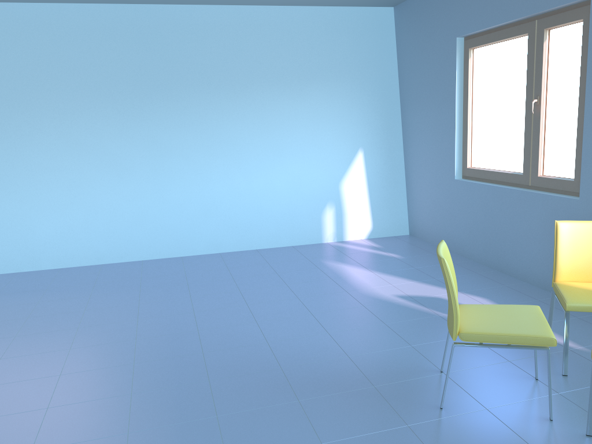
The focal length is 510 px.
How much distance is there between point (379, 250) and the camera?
17.0ft

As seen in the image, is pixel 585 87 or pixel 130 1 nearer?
pixel 585 87

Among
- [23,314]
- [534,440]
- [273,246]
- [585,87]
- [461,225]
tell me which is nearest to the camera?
[534,440]

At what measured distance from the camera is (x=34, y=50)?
187 inches

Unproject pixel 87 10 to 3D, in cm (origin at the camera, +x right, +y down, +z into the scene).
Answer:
(-198, -200, 485)

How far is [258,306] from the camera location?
12.3 feet

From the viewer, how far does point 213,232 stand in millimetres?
5322

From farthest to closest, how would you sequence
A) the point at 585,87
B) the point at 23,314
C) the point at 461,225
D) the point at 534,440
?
1. the point at 461,225
2. the point at 23,314
3. the point at 585,87
4. the point at 534,440

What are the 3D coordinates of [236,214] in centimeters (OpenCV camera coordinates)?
(-62, -8, 534)

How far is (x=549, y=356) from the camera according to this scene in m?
2.13

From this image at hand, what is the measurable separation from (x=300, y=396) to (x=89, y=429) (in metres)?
0.97

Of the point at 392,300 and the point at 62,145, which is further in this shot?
the point at 62,145

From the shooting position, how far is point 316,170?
549 centimetres

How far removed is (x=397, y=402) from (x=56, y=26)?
14.8 feet

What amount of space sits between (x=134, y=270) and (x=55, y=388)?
2221mm

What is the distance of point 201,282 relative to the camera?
4380mm

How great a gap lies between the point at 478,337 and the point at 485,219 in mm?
2402

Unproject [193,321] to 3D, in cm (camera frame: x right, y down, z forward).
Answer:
(-70, 68, 351)

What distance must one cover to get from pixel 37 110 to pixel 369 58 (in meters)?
3.39

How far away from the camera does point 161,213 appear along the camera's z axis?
517cm

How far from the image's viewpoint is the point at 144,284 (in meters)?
4.41

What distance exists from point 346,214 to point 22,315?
3.24 m

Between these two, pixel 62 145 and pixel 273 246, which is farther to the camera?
pixel 273 246
